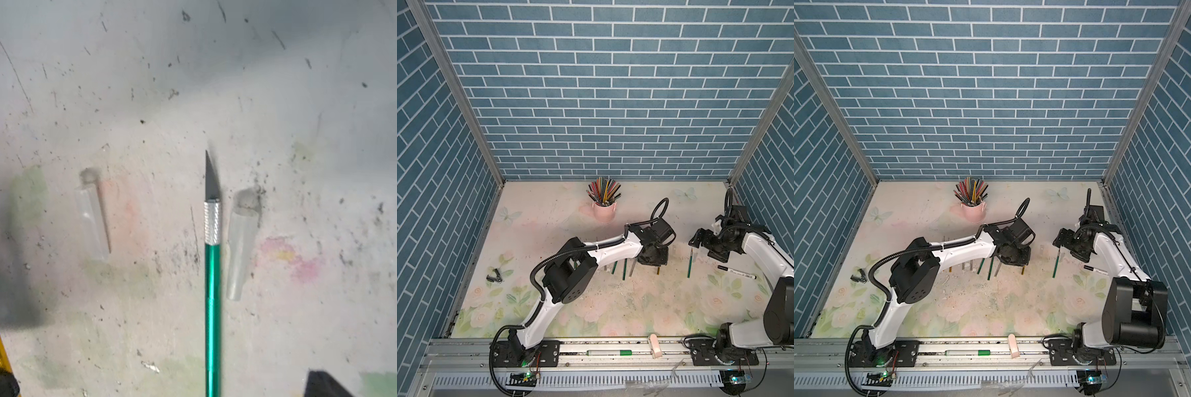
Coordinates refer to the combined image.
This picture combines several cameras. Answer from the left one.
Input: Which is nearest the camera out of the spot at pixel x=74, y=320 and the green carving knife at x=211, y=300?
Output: The green carving knife at x=211, y=300
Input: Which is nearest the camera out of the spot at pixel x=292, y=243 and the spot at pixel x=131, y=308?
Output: The spot at pixel x=292, y=243
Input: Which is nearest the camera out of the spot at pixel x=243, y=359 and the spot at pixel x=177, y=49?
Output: The spot at pixel x=177, y=49
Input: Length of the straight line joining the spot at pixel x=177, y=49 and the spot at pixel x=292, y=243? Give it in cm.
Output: Around 10.2 cm
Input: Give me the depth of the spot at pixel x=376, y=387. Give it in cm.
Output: Around 17.5 cm
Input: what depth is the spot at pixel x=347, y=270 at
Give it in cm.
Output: Around 16.7 cm
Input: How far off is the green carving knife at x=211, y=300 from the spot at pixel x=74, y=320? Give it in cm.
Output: Around 10.0 cm
